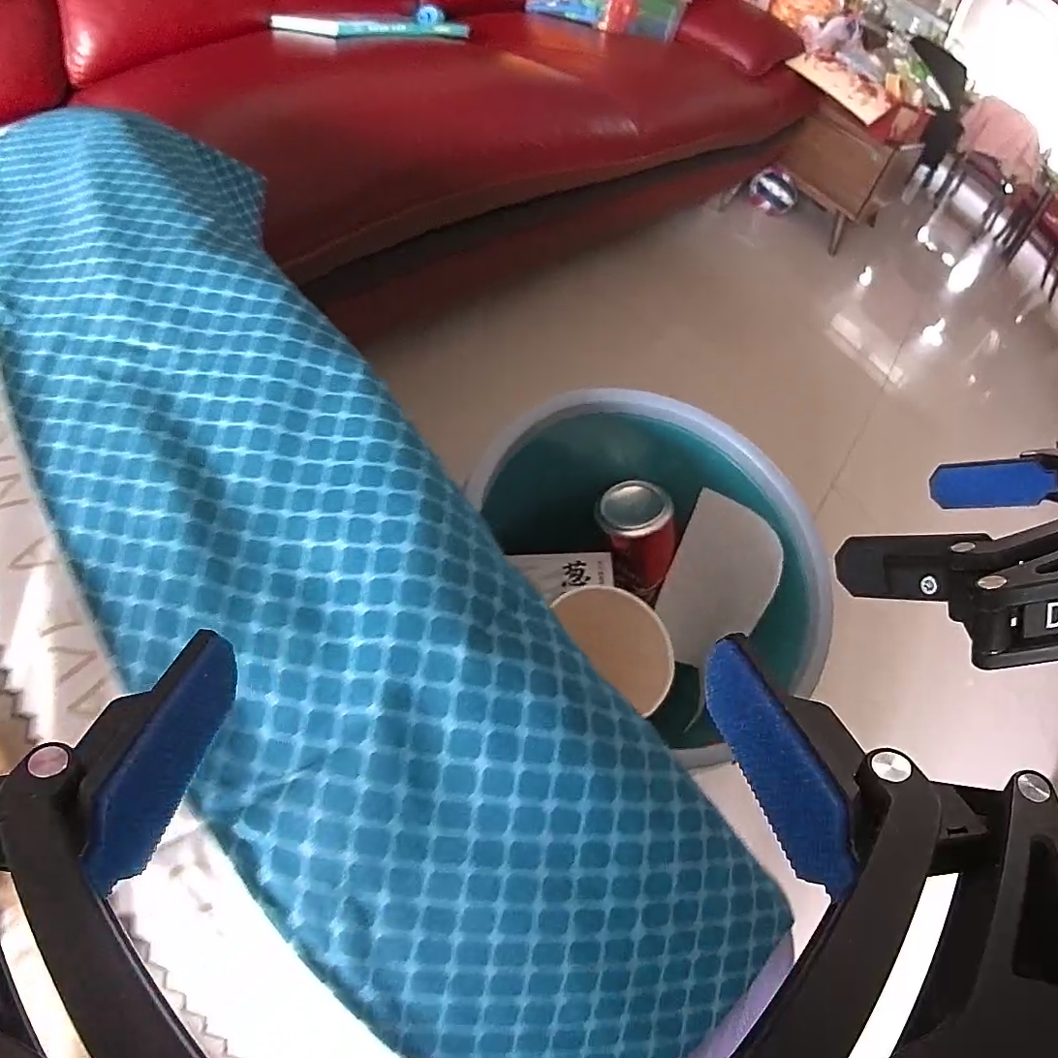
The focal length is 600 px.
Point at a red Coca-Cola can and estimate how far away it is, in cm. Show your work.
Position in the image: (637, 518)
Endpoints: (610, 549), (676, 529)
Apparent size = √((676 − 610)² + (549 − 529)²) = 69 px
Actual size ≈ 4.8 cm
Distance = focal length × actual size / apparent size = 600 × 4.8 / 69 = 41.7 cm
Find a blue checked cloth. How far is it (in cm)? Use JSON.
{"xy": [459, 824], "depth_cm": 15.7}
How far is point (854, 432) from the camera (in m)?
1.042
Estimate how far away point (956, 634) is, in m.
0.800
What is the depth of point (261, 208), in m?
0.469
